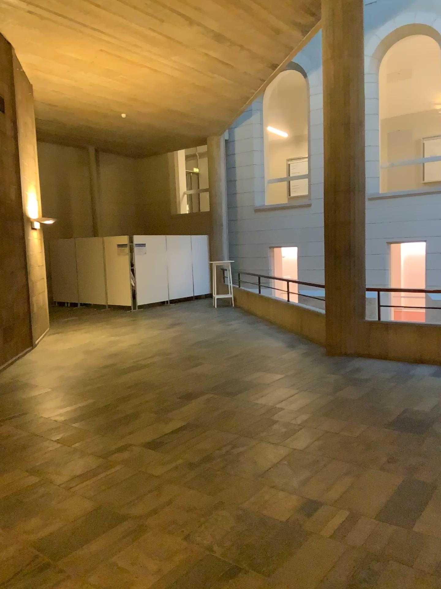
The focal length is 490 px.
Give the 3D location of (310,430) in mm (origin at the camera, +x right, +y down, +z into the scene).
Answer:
(746, 1170, 4023)

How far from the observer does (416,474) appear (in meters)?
3.21

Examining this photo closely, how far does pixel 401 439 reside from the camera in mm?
3771

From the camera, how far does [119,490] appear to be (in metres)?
3.12

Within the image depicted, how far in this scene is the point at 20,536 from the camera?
265cm

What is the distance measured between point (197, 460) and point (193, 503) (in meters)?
0.60

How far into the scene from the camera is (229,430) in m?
4.08

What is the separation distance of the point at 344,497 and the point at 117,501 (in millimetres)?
1382

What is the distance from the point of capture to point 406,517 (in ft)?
8.90

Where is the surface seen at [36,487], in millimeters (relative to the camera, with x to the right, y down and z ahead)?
(-1194, 1303, 3189)

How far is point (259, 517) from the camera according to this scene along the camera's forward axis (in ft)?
9.06

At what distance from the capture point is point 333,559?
2391 mm

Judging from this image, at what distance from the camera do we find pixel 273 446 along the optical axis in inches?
147

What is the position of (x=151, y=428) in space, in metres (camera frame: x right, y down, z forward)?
(-0.58, 1.19, 4.16)
